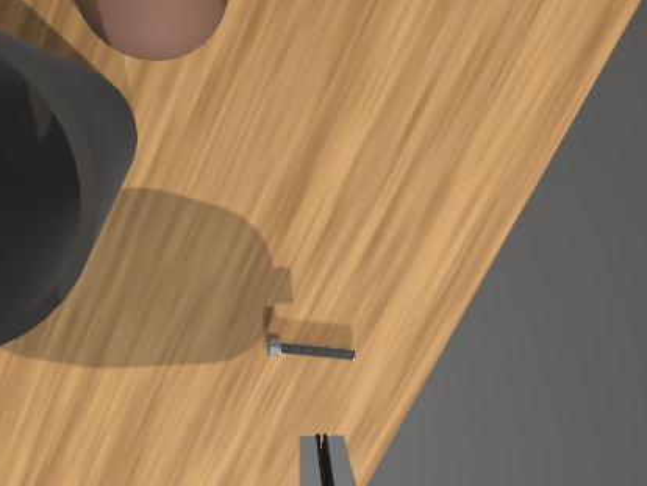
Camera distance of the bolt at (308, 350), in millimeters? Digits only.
202
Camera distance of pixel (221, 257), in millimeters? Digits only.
191
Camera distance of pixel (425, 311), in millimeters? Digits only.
208
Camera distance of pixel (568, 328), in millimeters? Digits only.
1046
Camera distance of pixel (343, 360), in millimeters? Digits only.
210
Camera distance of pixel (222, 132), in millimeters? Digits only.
177
